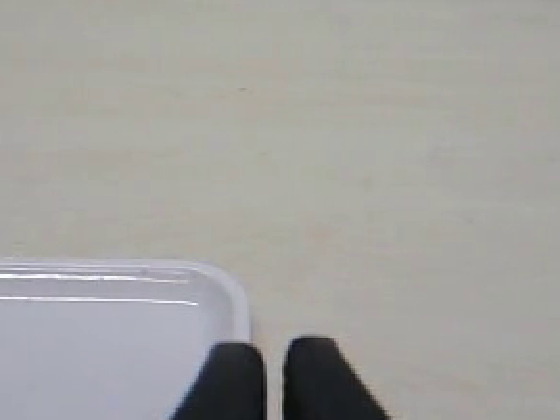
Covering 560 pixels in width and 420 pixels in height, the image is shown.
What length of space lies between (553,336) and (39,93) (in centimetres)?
32.3

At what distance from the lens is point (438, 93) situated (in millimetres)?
576

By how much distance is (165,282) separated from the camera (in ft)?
1.35

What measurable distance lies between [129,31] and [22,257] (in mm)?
246

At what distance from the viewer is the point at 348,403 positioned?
0.10m

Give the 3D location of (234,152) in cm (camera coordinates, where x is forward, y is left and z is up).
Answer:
(51.0, 2.4, 3.1)

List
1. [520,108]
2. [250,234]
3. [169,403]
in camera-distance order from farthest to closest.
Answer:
[520,108] > [250,234] > [169,403]

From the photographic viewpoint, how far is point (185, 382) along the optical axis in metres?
0.38

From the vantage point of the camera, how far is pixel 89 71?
0.58 m

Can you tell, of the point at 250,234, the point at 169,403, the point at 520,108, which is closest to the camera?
the point at 169,403

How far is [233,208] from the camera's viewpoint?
470 mm

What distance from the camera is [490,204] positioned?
1.577ft

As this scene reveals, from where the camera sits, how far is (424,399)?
0.37 metres

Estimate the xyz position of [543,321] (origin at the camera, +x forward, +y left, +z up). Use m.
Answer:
(0.413, -0.113, -0.048)

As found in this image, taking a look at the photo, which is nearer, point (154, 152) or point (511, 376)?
point (511, 376)

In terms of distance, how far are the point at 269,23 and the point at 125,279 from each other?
0.29m

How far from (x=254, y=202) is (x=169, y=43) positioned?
19.1cm

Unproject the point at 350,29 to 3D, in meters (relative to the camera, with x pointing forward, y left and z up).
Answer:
(0.646, -0.048, 0.123)

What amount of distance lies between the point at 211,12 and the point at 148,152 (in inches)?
7.52

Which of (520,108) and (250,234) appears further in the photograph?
(520,108)

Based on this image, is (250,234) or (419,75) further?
(419,75)

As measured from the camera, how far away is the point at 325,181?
0.49m

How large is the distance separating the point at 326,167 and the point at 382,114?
0.227 feet
